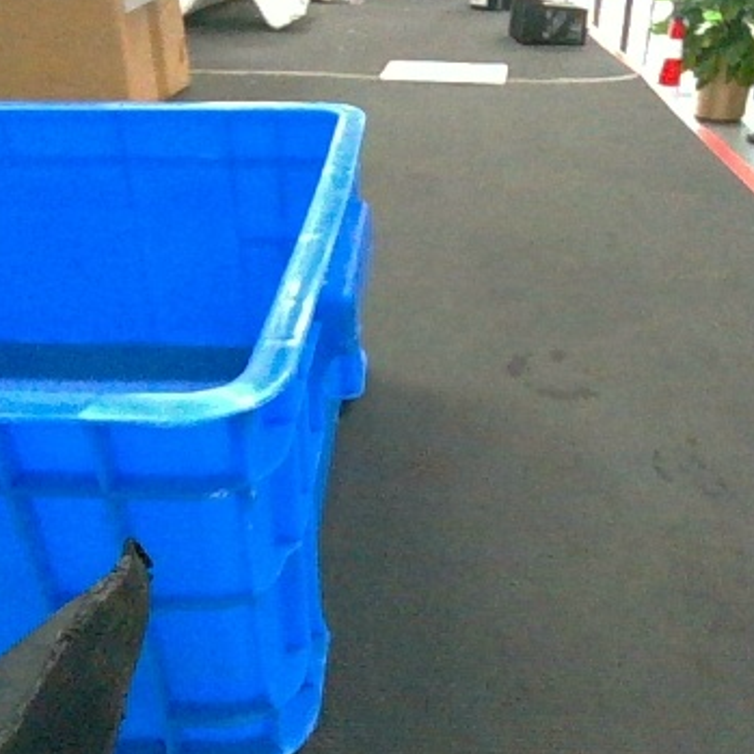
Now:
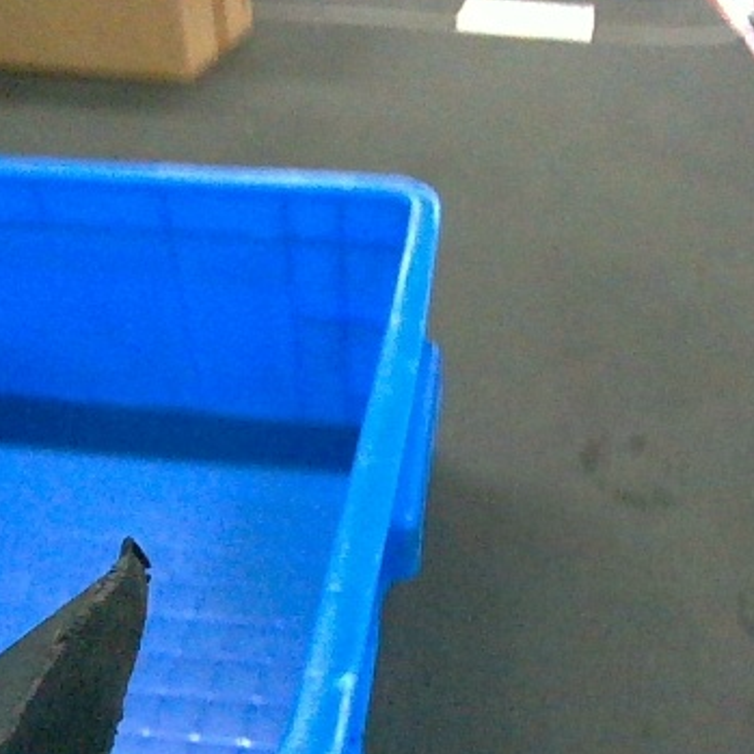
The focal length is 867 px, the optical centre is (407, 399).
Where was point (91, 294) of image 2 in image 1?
[51, 227]
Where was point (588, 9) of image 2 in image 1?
[501, 66]
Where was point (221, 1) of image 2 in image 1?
[161, 50]
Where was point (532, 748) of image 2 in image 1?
[472, 566]
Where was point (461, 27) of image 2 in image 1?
[385, 78]
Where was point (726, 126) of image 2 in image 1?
[629, 139]
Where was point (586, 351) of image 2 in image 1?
[509, 296]
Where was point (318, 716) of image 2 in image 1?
[272, 359]
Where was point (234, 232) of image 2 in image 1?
[181, 154]
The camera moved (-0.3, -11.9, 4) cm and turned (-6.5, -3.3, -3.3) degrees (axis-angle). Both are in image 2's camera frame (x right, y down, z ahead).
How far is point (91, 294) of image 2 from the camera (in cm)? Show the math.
Match in image 1: (51, 227)
Lens distortion: small
Without the rotation = (51, 227) rotated by (6.5, 3.3, 3.3) degrees = (112, 108)
Shift in y = 108 - 294 = -186 px
Pixels from centre = 108 - 399 = -291 px
Depth = (focal length × move down - pixels from centre × move ahead) / shift = (867 × (-11.9) - (-291) × 4) / (-186) = (-10317.3 - (-1164)) / (-186) = -9153.3 / (-186) = 49.2 cm
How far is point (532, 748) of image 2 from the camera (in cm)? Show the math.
Match in image 1: (472, 566)
Lens distortion: small
Without the rotation = (472, 566) rotated by (6.5, 3.3, 3.3) degrees = (514, 471)
Shift in y = 471 - 748 = -277 px
Pixels from centre = 471 - 399 = 72 px
Depth = (focal length × move down - pixels from centre × move ahead) / shift = (867 × (-11.9) - 72 × 4) / (-277) = (-10317.3 - 288) / (-277) = -10605.3 / (-277) = 38.3 cm
